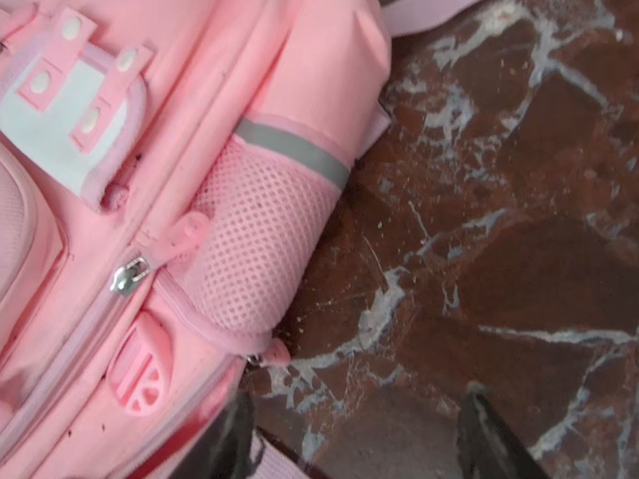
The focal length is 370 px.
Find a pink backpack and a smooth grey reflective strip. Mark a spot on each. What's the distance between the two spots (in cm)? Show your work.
Pink backpack: pixel (114, 116), depth ≈ 15.6 cm
Smooth grey reflective strip: pixel (277, 140), depth ≈ 15.3 cm
Difference in the image plane ≈ 7.1 cm
Depth difference = 15.6 − 15.3 = 0.3 cm
Total distance = √(difference in the image plane² + depth difference²) = √(7.1² + 0.3²) = 7.1 cm
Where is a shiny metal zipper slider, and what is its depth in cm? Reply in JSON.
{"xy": [136, 269], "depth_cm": 15.3}
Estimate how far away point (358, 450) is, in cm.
16.7
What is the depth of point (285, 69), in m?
0.159
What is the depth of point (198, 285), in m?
0.149
